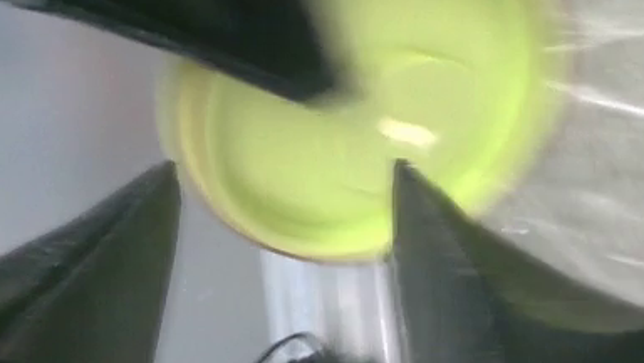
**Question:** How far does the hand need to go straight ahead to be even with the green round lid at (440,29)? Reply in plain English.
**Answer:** The forward offset of the green round lid at (440,29) from the gripper's fingertips along the gripper's axis is 5.2 centimetres.

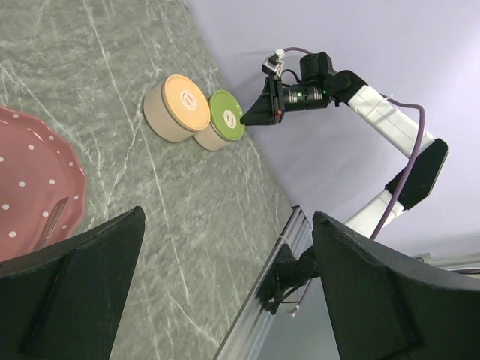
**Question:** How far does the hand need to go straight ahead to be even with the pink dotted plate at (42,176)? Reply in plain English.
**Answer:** The forward offset of the pink dotted plate at (42,176) from the gripper's fingertips along the gripper's axis is 15.7 centimetres.

